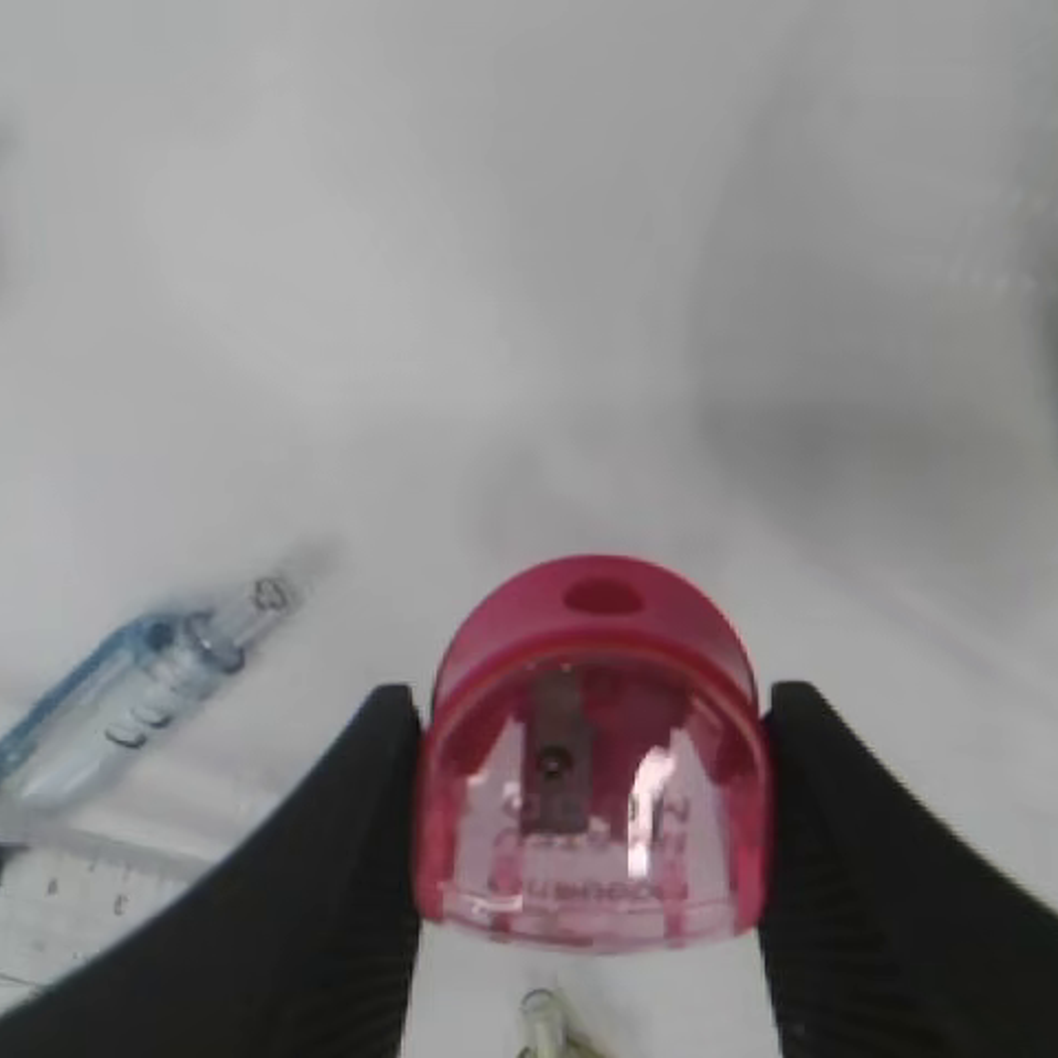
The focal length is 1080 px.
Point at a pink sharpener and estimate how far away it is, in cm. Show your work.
Pixel: (594, 763)
Opposite edges: (587, 949), (611, 557)
Size in the image = √((611 - 587)² + (949 - 557)²) = 393 px
Real size ≈ 3.8 cm
Distance = focal length · real size / size in the image = 1080 · 3.8 / 393 = 10.4 cm
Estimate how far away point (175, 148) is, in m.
0.142
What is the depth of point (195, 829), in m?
0.172
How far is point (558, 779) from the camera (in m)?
0.100
